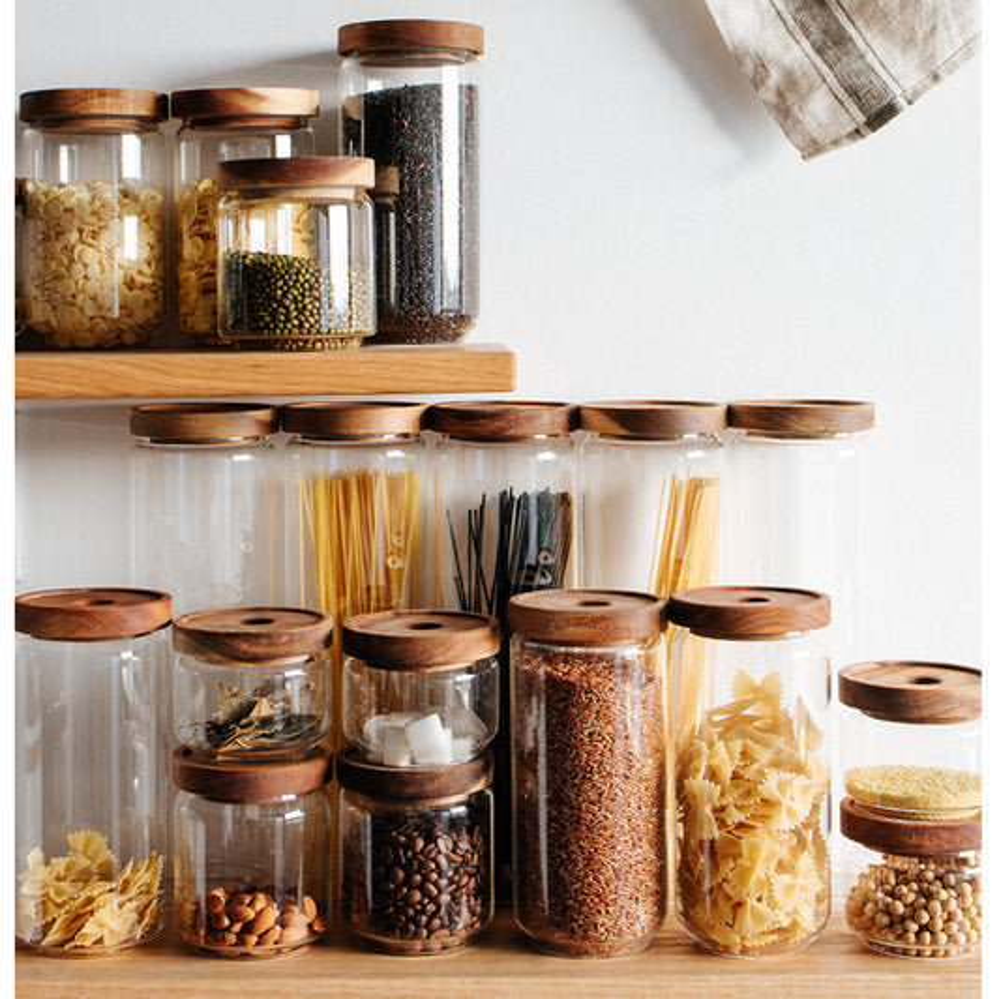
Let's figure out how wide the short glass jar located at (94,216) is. 0.09 m
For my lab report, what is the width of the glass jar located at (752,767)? 0.10 m
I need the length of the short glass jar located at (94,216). 0.17 m
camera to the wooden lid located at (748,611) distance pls 1.29 m
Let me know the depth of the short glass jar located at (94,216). 1.35 m
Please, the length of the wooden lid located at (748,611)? 0.10 m
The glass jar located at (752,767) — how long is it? 0.23 m
